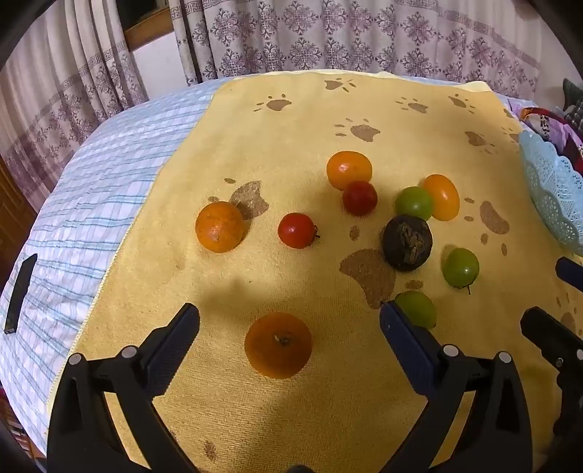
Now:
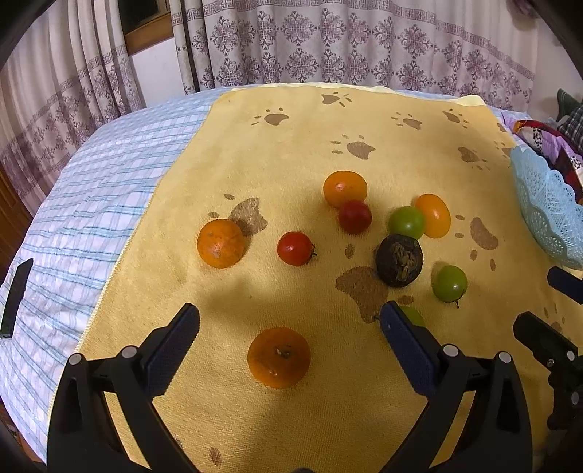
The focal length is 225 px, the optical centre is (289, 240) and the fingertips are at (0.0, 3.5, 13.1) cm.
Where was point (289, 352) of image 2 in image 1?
[288, 339]
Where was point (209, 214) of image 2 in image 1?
[209, 198]
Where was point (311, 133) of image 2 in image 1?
[314, 118]
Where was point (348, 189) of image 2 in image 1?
[352, 169]
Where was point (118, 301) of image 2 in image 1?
[118, 290]
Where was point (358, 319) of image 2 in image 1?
[364, 305]
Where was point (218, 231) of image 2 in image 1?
[216, 213]
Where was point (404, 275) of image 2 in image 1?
[412, 258]
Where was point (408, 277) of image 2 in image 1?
[416, 260]
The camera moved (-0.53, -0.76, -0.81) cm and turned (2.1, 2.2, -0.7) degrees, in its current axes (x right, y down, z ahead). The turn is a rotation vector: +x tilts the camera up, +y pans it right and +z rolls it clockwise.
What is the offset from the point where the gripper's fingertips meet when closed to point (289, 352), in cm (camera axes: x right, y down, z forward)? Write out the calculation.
Same point in image 1: (288, 339)
Lens distortion: small
With the camera's turn undone = (288, 339) rotated by (-2.1, -2.2, 0.7) degrees = (278, 349)
Shift in x = 278 - 289 = -11 px
Pixels from centre = 278 - 289 = -11 px
Depth = (focal length · move right - pixels from centre · move ahead) / shift = (225 · (-0.53) - (-11) · (-0.81)) / (-11) = (-119.25 - 8.91) / (-11) = -128.16 / (-11) = 11.7 cm
Right of the camera ≈ 0.0 cm
Down from the camera ≈ 6.4 cm
From the fingertips = (right, down, depth) - fingertips = (0.0, 6.4, 11.7) - (0.0, 3.5, 13.1) = (0.0, 2.9, -1.4) cm
Between the fingers? no
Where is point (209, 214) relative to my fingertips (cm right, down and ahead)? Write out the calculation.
Same point in image 1: (209, 198)
Lens distortion: small
With the camera's turn undone = (209, 198) rotated by (-2.1, -2.2, 0.7) degrees = (200, 205)
Shift in x = 200 - 209 = -9 px, too small to triangulate
Estimated depth ≈ 20.5 cm
Right of the camera ≈ -7.7 cm
Down from the camera ≈ -2.5 cm
From the fingertips = (right, down, depth) - fingertips = (-7.7, -2.5, 20.5) - (0.0, 3.5, 13.1) = (-7.7, -6.0, 7.4) cm
Between the fingers? no
